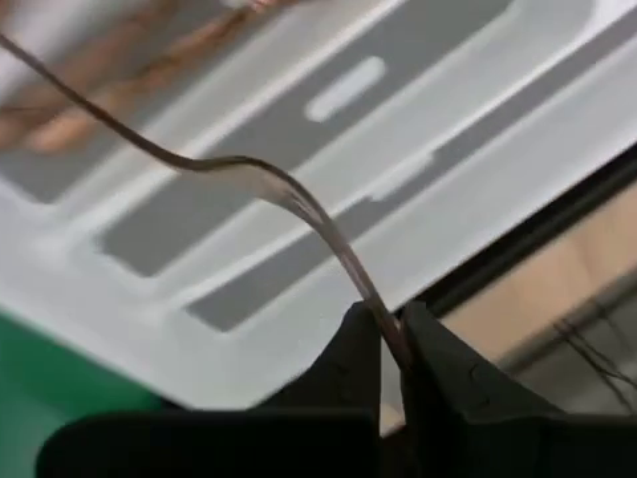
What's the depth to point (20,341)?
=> 0.239 m
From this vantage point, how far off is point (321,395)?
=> 0.061 m
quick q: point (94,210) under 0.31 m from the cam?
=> Yes
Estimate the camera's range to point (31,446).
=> 0.280 m
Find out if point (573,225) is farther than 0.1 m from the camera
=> Yes
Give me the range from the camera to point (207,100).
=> 0.189 m
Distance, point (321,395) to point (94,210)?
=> 0.173 m
